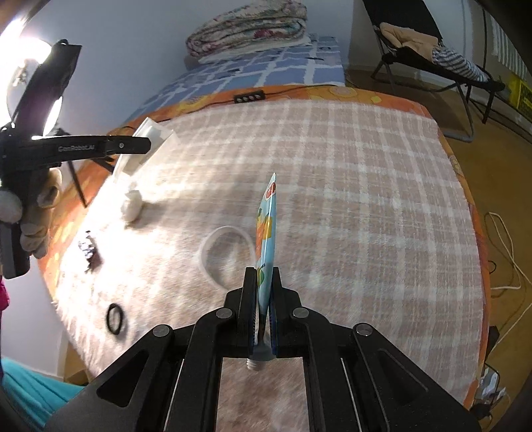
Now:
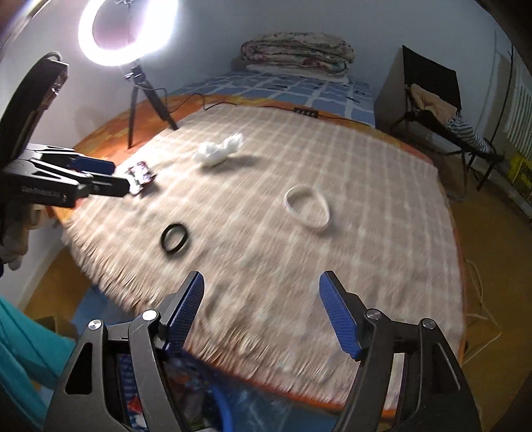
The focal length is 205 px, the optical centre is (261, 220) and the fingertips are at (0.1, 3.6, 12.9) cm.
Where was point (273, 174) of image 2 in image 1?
[195, 214]
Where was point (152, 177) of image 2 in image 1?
[93, 249]
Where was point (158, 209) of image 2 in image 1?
[102, 286]
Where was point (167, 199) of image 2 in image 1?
[107, 273]
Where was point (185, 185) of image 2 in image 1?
[117, 252]
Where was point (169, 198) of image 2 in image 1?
[107, 271]
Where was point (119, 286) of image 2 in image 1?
[95, 364]
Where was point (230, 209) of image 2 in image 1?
[152, 279]
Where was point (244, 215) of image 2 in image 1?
[164, 285]
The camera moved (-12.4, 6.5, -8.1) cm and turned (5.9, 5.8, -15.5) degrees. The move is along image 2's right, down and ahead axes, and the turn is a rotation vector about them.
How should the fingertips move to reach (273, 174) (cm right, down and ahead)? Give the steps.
In image 1: (195, 214)
Lens distortion: small
With the camera's turn undone = (195, 214) rotated by (-5.9, -5.8, 15.5) degrees = (173, 214)
Parallax in x = 173 - 273 = -100 px
Pixels from centre = 173 - 261 = -88 px
Depth = (focal length * move right - pixels from centre * move ahead) / parallax = (205 * (-12.4) - (-88) * (-8.1)) / (-100) = (-2542 - 712.8) / (-100) = -3254.8 / (-100) = 32.5 cm
Right of the camera ≈ 1.8 cm
Down from the camera ≈ -7.5 cm
From the fingertips = (right, down, depth) - fingertips = (1.8, -7.5, 32.5) - (0.1, 3.6, 12.9) = (1.7, -11.1, 19.6) cm
Would the fingertips close on that exact spot? no
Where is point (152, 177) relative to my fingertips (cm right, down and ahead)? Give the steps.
In image 1: (93, 249)
Lens distortion: too large to triangulate
Depth by eye ≈ 29.3 cm
Right of the camera ≈ -17.6 cm
Down from the camera ≈ -7.0 cm
From the fingertips = (right, down, depth) - fingertips = (-17.6, -7.0, 29.3) - (0.1, 3.6, 12.9) = (-17.7, -10.6, 16.4) cm
Would the fingertips close on that exact spot? no
